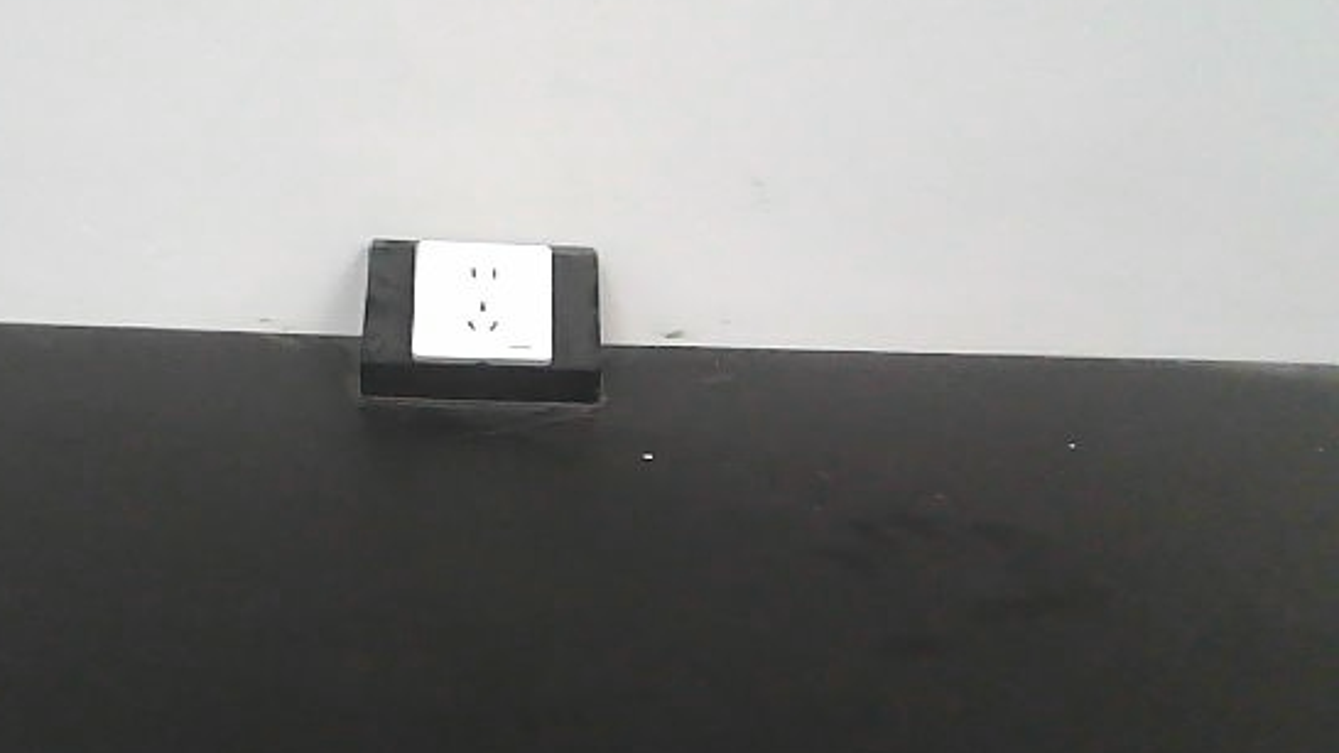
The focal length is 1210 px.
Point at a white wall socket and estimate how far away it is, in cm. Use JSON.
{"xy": [481, 293], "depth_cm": 75.8}
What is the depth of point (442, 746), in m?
0.493
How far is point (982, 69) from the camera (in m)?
0.740
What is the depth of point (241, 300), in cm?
80.6
